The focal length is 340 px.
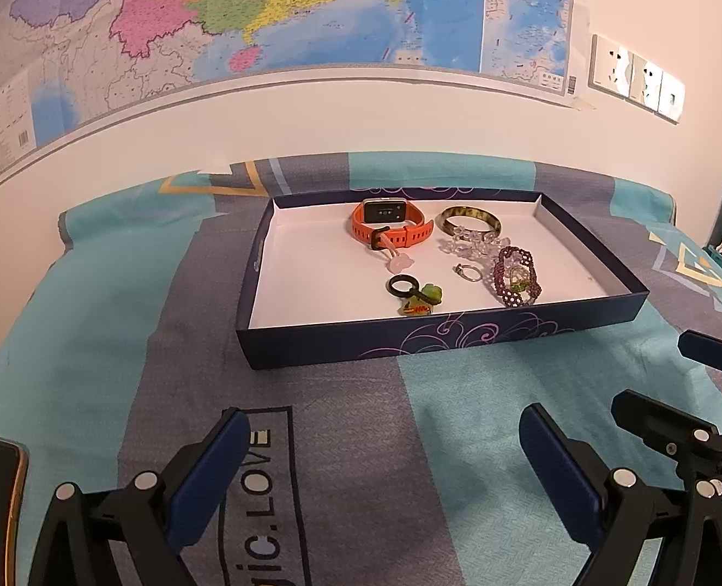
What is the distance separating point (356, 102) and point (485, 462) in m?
0.378

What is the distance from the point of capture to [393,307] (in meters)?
0.226

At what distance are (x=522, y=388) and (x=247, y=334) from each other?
157mm

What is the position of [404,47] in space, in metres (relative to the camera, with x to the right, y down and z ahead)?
(0.044, -0.286, 0.309)

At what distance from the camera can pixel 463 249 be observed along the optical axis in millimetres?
283

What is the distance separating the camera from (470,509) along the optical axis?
0.121 metres

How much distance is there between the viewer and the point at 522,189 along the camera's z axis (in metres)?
0.407

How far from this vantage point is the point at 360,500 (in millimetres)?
128

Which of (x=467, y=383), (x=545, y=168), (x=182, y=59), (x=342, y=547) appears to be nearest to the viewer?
(x=342, y=547)

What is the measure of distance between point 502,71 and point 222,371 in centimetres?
44.1

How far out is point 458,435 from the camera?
0.152 metres

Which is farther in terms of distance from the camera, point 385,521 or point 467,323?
point 467,323

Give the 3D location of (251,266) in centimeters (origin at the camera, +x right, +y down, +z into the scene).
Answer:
(-7.5, -1.9, 22.1)

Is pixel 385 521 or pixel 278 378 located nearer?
pixel 385 521

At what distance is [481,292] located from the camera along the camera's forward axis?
0.782 ft

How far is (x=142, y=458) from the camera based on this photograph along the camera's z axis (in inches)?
5.32

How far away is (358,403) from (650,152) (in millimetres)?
637

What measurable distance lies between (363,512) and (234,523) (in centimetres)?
5.9

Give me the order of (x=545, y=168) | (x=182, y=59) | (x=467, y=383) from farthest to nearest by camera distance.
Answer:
(x=545, y=168), (x=182, y=59), (x=467, y=383)

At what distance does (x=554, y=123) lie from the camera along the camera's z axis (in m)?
0.371

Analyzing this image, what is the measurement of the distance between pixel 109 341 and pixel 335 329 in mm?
183

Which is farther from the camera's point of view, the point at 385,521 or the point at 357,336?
the point at 357,336

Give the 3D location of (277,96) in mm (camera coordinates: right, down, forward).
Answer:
(-99, -229, 334)
